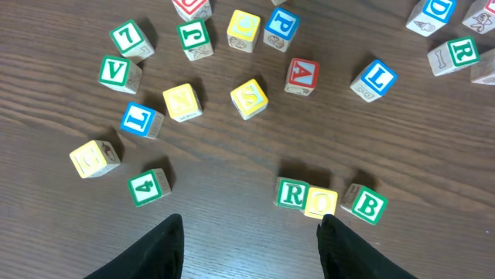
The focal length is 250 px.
<question>Packing a shelf left to right in the order shown in the photo, does the green-lettered cube at <148, 185> go in before or after the yellow-faced block at <322, 197>?</question>
<answer>Before</answer>
<question>Is the green-lettered cube at <148, 185> lost if only the right half of the frame is kept?</question>
<answer>Yes</answer>
<question>From the camera's view, the yellow cube at <179, 96> is on which side of the yellow-faced block at <322, 197>: right or left?</question>
<answer>Left</answer>
<question>Suppose a calibration error shifted a marker from the yellow cube at <179, 96> to the yellow-topped cube at <95, 159>. In which direction is the shift, left or right?</question>
<answer>Left</answer>
<question>If the screen darkens row by row starting at the bottom, which of the yellow-faced block at <322, 197> or the yellow cube at <179, 96> goes dark first?</question>
<answer>The yellow-faced block</answer>
<question>If a level laser beam moves upward across the image from its bottom, which of the yellow-topped cube at <95, 159> or the yellow cube at <179, 96> does it cross first?</question>
<answer>The yellow-topped cube</answer>
